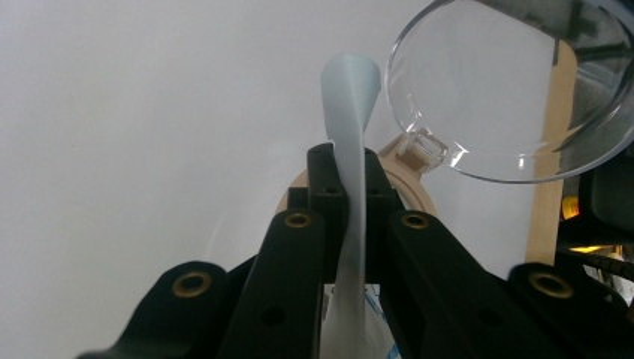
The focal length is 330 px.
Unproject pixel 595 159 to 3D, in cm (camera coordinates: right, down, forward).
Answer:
(9.2, -0.7, 10.6)

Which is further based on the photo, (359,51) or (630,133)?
(359,51)

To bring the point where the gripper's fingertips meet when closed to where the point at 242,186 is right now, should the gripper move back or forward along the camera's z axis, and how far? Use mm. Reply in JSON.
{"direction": "forward", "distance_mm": 128}

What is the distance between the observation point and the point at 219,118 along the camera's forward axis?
0.799ft

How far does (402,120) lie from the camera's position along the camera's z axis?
141 millimetres

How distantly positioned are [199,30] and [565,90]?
350mm

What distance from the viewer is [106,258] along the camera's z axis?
0.21 meters

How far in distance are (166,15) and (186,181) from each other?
136 mm

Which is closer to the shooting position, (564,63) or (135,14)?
(135,14)

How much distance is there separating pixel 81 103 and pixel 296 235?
233 mm

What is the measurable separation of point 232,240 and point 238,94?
11.0cm

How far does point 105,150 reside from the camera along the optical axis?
0.22 metres

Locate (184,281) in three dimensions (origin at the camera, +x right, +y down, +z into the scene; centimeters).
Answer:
(-2.5, 2.0, 6.2)

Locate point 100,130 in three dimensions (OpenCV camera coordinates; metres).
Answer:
(-0.152, -0.034, 0.226)

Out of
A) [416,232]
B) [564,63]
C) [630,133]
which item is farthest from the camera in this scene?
[564,63]

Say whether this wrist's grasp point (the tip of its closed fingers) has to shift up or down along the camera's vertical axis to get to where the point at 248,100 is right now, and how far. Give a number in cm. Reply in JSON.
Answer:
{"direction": "up", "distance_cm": 5.6}

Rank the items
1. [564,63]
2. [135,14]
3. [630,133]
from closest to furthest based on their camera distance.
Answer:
[630,133], [135,14], [564,63]

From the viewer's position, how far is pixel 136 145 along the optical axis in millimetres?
228

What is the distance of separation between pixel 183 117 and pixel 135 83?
0.143ft

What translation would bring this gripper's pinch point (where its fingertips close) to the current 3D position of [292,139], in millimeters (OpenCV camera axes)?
(-24, -26, 143)

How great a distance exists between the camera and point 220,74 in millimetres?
252

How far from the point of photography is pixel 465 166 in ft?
0.46

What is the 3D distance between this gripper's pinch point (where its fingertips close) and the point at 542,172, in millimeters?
82

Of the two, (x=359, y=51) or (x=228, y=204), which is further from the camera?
(x=359, y=51)

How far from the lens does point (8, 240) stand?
0.20 meters

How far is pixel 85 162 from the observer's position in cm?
21.9

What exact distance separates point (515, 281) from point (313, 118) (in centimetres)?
21.1
